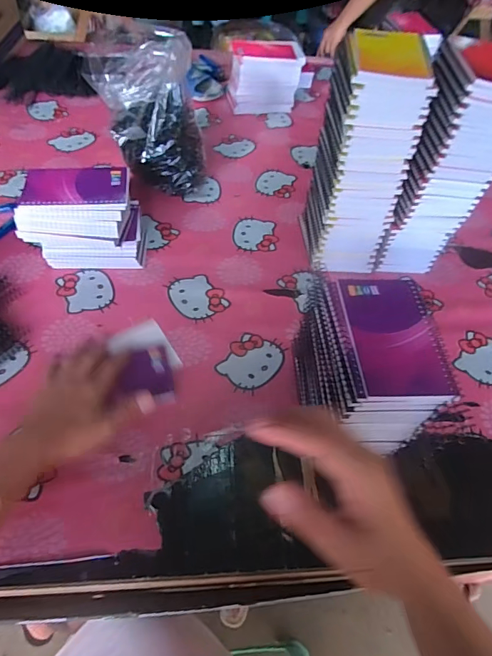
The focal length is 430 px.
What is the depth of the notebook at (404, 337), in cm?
38.5
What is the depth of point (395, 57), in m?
0.487
